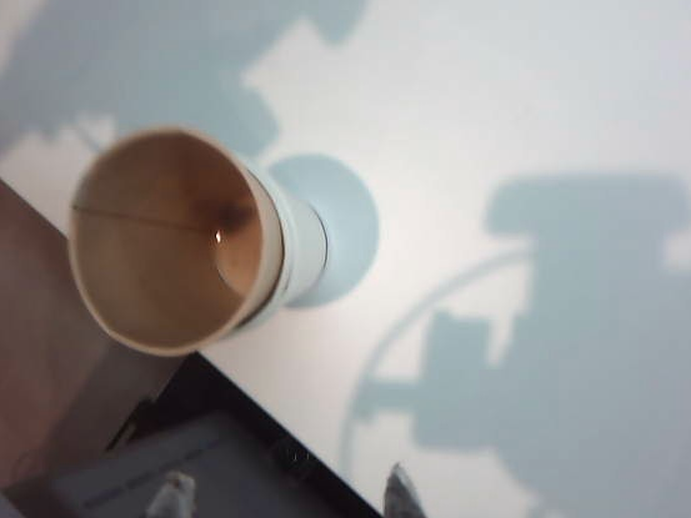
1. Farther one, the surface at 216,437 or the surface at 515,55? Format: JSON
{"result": "surface at 216,437"}
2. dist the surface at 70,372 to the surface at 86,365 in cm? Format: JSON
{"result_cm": 4.5}
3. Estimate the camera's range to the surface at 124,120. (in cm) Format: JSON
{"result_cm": 33.5}
